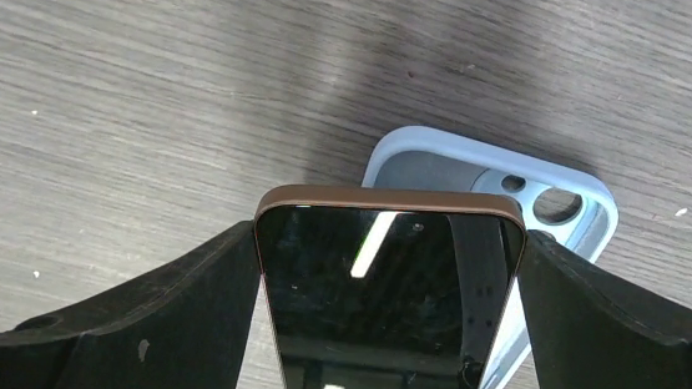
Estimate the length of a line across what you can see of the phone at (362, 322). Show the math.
Physical size ≈ 6.8 cm
Endpoints: (271, 318), (497, 329)
Size in pixels = √((497 − 271)² + (329 − 318)²) = 226 px
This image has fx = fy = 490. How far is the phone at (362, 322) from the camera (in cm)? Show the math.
Distance = focal length × physical size / size in pixels = 490 × 6.8 / 226 = 14.7 cm
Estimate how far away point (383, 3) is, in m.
0.134
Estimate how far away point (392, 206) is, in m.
0.125
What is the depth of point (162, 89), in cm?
15.0
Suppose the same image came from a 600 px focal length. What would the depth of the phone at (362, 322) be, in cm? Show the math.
Distance = focal length × physical size / size in pixels = 600 × 6.8 / 226 = 18.1 cm
